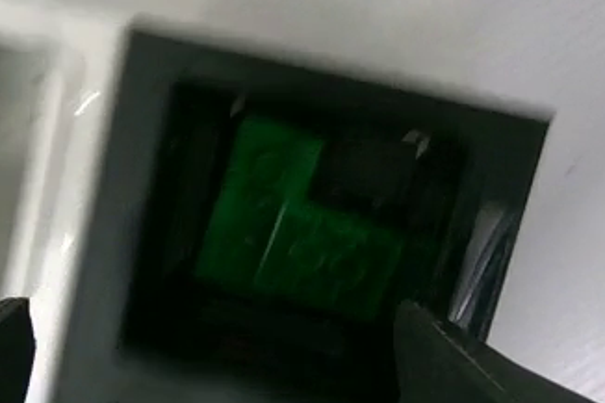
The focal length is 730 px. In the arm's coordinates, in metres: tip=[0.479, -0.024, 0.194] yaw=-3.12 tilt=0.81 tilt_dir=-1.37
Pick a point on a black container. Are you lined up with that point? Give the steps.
Black container: pixel (95, 344)
Where the gripper would land if it went straight down: (290, 249)
Gap right in the image: about -0.041 m
Gap up in the image: about -0.017 m
Image right, in the arm's axes = (cos(yaw), sin(yaw)) = (cos(-3.12), sin(-3.12)) = (-1.000, -0.022)
Image up, in the arm's axes = (-sin(yaw), cos(yaw)) = (0.022, -1.000)
Move = gap right * image right + gap up * image up = -0.041 * (-1.000, -0.022) + (-0.017) * (0.022, -1.000) = (0.041, 0.018) m
Target = tip + move = (0.479, -0.024) + (0.041, 0.018) = (0.520, -0.006) m
Distance to move = sqrt(0.041^2 + 0.018^2) = 0.045 m
Lined up (within 0.02 m)? 0.045 >= 0.02, so no
